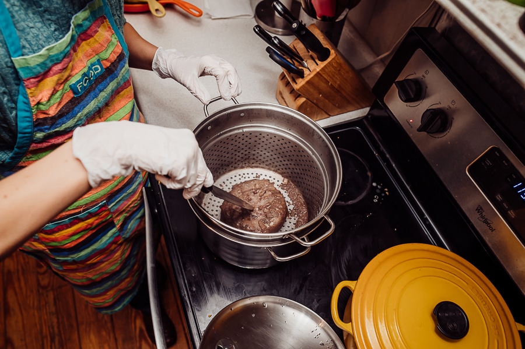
To grasp the brown food in steamer, the gripper must open about 4.7 inches.
Measured across, the knife at (278,46) comes to 0.9 inches.
Edge to edge, the steel pot rim spans 9.7 inches.
From the lens, the steel pot rim is about 28.1 inches away.
